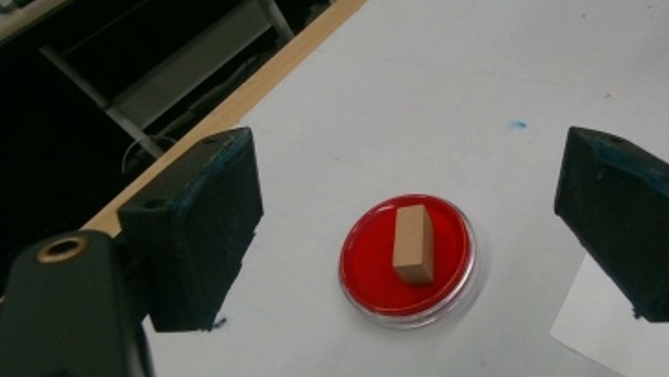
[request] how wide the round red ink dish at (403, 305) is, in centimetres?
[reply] 7.6 cm.
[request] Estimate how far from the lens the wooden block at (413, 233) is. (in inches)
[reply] 7.9 in.
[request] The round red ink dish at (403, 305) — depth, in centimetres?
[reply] 20.4 cm.
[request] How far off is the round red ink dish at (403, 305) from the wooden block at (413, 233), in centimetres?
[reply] 3.7 cm.
